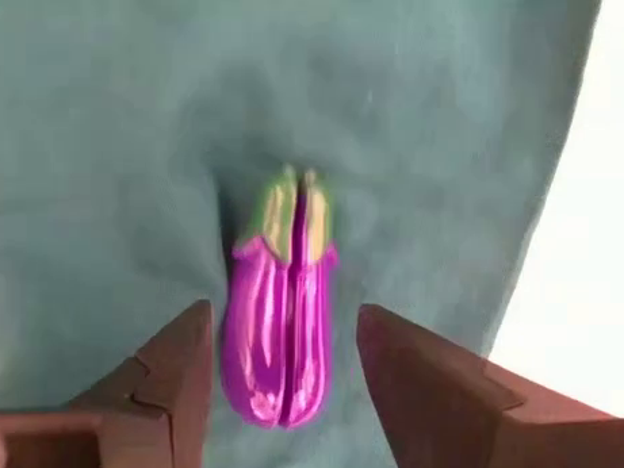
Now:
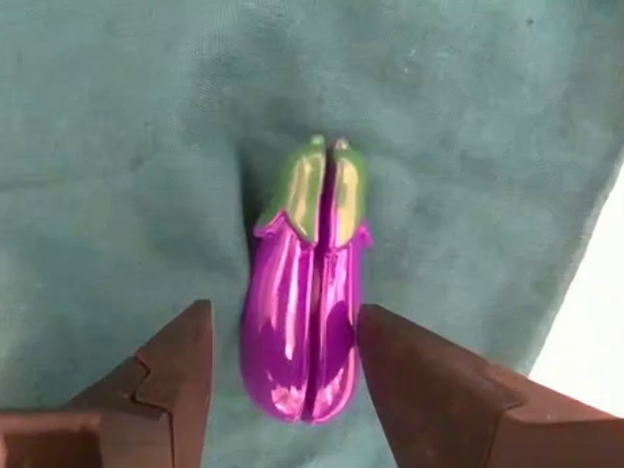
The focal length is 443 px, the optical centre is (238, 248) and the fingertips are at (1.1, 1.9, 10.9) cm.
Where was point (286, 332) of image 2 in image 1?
[263, 343]
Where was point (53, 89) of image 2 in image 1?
[45, 122]
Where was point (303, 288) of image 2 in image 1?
[279, 303]
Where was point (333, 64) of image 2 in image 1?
[302, 105]
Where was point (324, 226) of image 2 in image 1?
[296, 248]
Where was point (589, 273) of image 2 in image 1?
[526, 285]
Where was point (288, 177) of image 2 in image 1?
[264, 204]
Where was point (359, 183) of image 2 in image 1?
[326, 210]
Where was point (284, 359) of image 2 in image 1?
[263, 367]
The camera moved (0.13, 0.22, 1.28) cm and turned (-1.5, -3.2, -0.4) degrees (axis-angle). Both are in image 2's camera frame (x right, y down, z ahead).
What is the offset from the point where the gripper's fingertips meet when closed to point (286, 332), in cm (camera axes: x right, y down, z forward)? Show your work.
In image 1: (263, 343)
Lens distortion: small
Without the rotation = (263, 343) rotated by (1.5, 3.2, 0.4) degrees = (287, 332)
Disparity in x = 287 − 286 = 1 px, too small to triangulate
Depth ≈ 11.3 cm
Right of the camera = (x − centre x) × depth ÷ focal length = (286 − 238) × 11.3 ÷ 443 = 1.2 cm
Down from the camera = (y − centre y) × depth ÷ focal length = (332 − 248) × 11.3 ÷ 443 = 2.1 cm
Offset = (right, down, depth) − fingertips = (1.2, 2.1, 11.3) − (1.1, 1.9, 10.9) = (0.1, 0.2, 0.4) cm
Between the fingers? yes
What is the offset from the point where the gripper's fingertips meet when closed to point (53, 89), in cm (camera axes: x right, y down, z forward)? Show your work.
In image 1: (45, 122)
Lens distortion: small
Without the rotation = (45, 122) rotated by (1.5, 3.2, 0.4) degrees = (73, 111)
Disparity in y = 111 − 89 = 22 px
Pixels from centre = 111 − 248 = -137 px
Depth = (focal length × move down − pixels from centre × move ahead) ÷ disparity = (443 × 0.22 − (-137) × 1.28) ÷ 22 = (97.46 − (-175.36)) ÷ 22 = 272.82 ÷ 22 = 12.4 cm
Right of the camera = (x − centre x) × depth ÷ focal length = (53 − 238) × 12.4 ÷ 443 = -5.2 cm
Down from the camera = (y − centre y) × depth ÷ focal length = (89 − 248) × 12.4 ÷ 443 = -4.5 cm
Offset = (right, down, depth) − fingertips = (-5.2, -4.5, 12.4) − (1.1, 1.9, 10.9) = (-6.3, -6.4, 1.5) cm
Between the fingers? no
